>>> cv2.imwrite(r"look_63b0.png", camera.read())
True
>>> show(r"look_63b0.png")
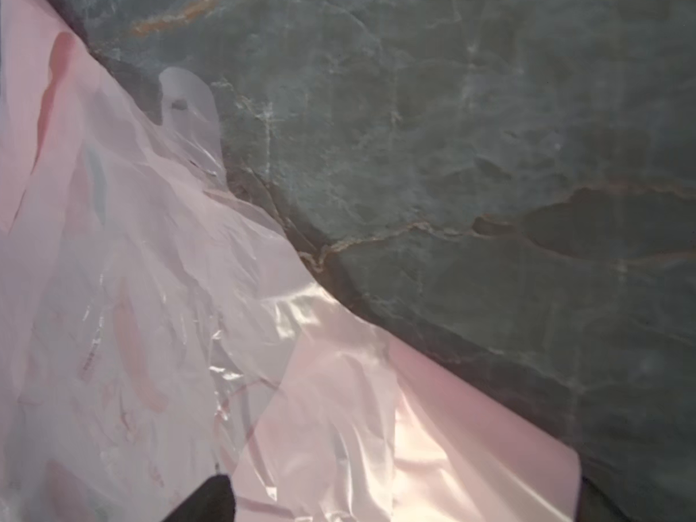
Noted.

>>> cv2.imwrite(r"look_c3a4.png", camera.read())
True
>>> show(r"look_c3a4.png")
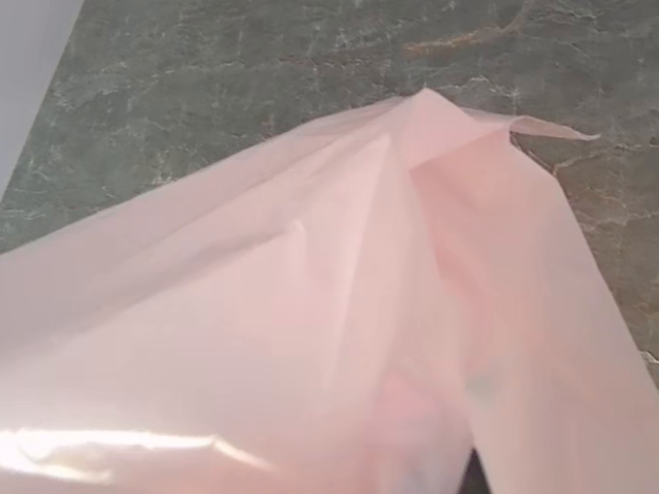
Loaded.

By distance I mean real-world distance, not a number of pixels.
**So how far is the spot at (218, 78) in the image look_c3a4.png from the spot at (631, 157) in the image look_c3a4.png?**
approx. 33.3 centimetres

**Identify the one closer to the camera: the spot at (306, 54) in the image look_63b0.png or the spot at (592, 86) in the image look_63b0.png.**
the spot at (592, 86) in the image look_63b0.png

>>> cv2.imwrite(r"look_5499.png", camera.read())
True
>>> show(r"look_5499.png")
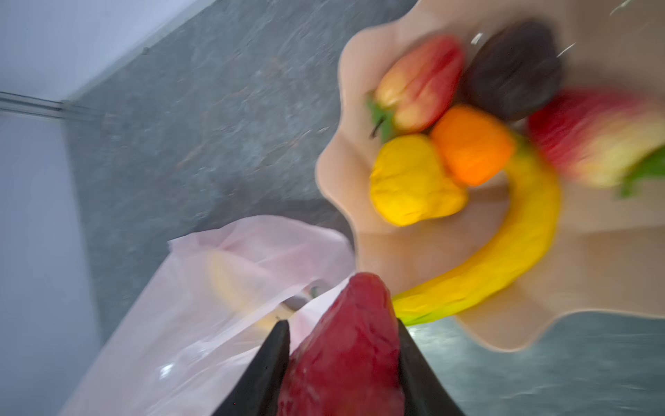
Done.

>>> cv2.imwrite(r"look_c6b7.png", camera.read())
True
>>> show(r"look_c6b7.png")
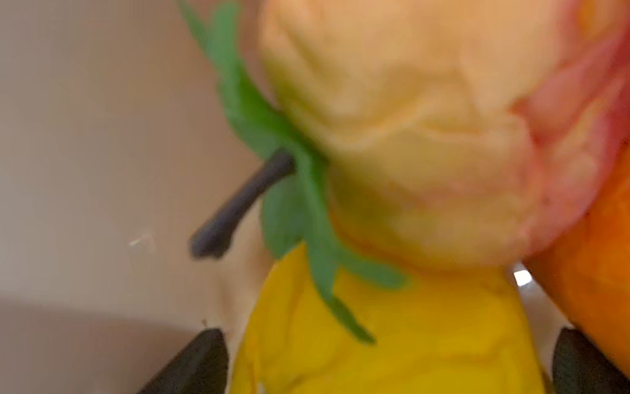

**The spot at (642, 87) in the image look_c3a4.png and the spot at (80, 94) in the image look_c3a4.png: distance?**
approx. 51.3 centimetres

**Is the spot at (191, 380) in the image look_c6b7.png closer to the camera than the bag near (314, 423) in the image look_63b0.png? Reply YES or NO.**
YES

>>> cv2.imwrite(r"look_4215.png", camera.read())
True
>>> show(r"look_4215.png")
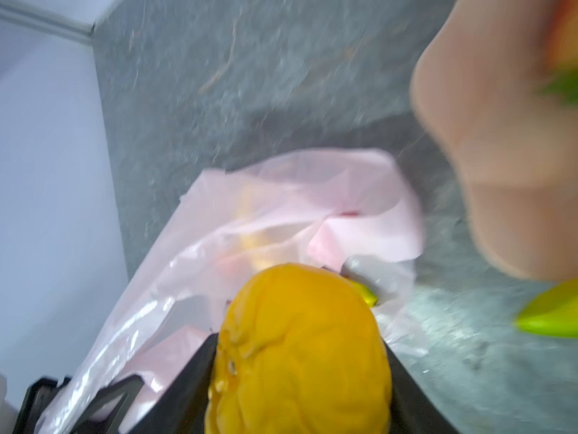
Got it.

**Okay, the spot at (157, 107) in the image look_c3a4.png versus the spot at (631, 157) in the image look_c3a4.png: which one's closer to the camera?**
the spot at (631, 157) in the image look_c3a4.png

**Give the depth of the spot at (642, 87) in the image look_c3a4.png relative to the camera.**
approx. 32.3 centimetres

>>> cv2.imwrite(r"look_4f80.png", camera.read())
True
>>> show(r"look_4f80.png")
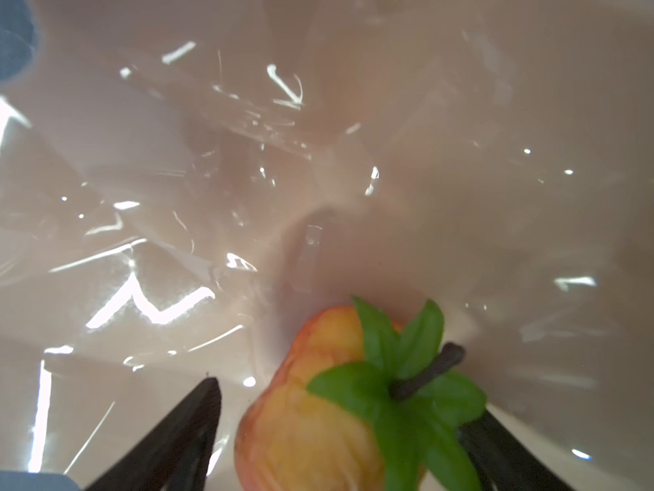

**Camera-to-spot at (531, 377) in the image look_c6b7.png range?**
approx. 8.1 centimetres

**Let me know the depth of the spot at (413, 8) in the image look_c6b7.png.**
approx. 4.9 centimetres

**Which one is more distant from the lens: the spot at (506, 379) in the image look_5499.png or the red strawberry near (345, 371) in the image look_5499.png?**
the spot at (506, 379) in the image look_5499.png

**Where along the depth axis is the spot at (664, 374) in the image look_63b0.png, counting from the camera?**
approx. 8.0 centimetres

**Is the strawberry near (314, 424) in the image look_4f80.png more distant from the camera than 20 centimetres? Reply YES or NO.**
NO

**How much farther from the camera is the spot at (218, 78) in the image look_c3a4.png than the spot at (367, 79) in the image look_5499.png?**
32.9 centimetres

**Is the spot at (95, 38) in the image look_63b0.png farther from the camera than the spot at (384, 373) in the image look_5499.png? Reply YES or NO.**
YES

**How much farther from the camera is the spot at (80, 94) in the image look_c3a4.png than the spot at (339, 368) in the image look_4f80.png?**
56.4 centimetres

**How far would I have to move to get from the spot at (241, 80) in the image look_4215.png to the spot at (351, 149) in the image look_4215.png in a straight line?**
approx. 17.4 centimetres

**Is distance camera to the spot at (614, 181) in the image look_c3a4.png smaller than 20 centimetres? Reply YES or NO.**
NO

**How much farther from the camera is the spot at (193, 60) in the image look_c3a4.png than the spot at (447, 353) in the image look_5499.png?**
31.5 centimetres

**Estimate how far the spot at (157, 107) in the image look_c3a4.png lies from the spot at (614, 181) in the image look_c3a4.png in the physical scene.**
approx. 38.9 centimetres

